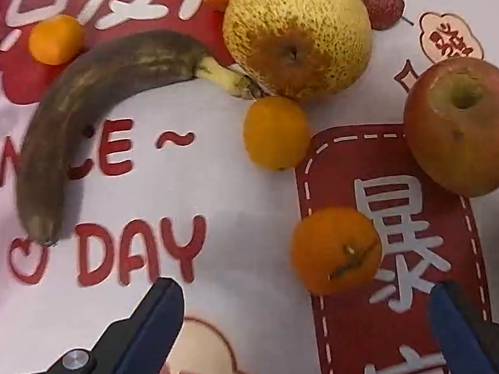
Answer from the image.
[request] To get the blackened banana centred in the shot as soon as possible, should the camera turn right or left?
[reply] left
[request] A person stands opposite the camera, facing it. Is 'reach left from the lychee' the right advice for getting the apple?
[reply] yes
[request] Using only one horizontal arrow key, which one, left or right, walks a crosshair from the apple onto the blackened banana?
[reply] left
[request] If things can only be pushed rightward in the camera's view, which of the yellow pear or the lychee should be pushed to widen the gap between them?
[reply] the lychee
